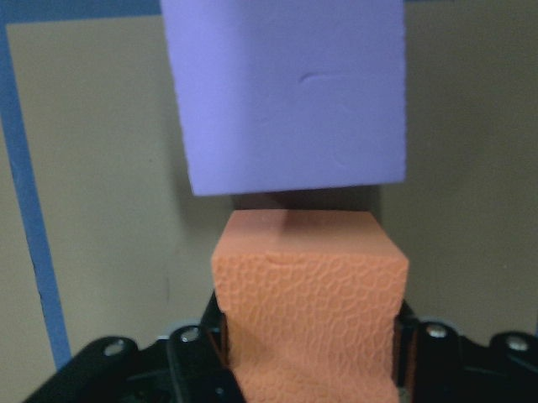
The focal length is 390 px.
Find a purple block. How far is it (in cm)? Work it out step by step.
Location: (290, 87)
Opposite edges: (178, 97), (404, 93)
Size in pixels = √((404 - 178)² + (97 - 93)²) = 226 px
Physical size ≈ 6.0 cm
Depth = focal length · physical size / size in pixels = 390 · 6.0 / 226 = 10.4 cm
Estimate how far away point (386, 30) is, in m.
0.099
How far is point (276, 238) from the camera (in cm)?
13.5
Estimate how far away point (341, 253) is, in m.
0.122
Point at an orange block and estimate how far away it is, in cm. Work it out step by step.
Location: (311, 280)
Opposite edges: (219, 306), (399, 306)
Size in pixels = 399 - 219 = 180 px
Physical size ≈ 5.7 cm
Depth = focal length · physical size / size in pixels = 390 · 5.7 / 180 = 12.3 cm
